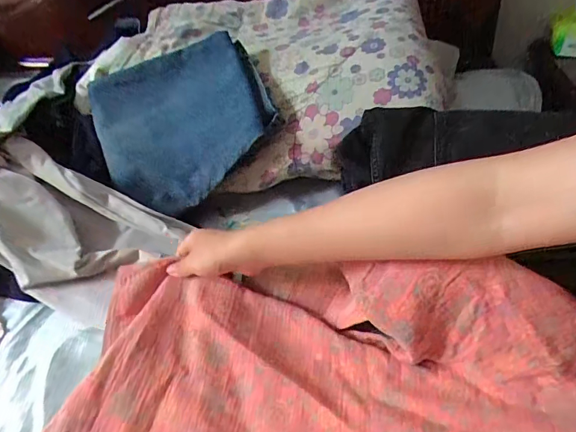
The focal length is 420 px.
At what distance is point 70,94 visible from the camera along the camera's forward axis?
0.688 meters

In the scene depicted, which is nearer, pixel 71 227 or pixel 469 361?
pixel 469 361

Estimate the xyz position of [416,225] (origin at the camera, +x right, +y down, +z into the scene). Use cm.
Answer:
(9.3, 0.7, 29.8)

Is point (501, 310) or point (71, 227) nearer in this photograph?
point (501, 310)

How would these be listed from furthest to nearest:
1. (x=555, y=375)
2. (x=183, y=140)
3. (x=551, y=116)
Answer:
(x=551, y=116), (x=183, y=140), (x=555, y=375)

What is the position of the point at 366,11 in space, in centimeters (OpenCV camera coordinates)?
(12.4, -32.0, 65.0)

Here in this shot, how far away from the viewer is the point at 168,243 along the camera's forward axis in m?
0.534

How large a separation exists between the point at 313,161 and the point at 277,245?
223 millimetres

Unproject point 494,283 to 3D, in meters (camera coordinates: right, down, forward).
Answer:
(0.169, 0.055, 0.335)

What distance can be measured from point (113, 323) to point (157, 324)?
6.0cm

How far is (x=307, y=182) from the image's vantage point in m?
0.606

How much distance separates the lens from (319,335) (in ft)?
1.345

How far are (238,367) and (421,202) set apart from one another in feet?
0.775

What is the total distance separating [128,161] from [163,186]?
0.198 feet

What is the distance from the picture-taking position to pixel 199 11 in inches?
29.07

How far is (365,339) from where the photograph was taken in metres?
0.406

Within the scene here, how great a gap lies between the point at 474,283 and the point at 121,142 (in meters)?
0.492

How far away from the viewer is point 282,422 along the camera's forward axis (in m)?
0.359

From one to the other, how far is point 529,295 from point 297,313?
0.216 meters

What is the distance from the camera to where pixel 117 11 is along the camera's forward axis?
0.808 metres

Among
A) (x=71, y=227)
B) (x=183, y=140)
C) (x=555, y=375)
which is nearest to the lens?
(x=555, y=375)

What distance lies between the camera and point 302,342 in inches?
16.27

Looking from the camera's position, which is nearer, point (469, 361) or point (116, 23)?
point (469, 361)
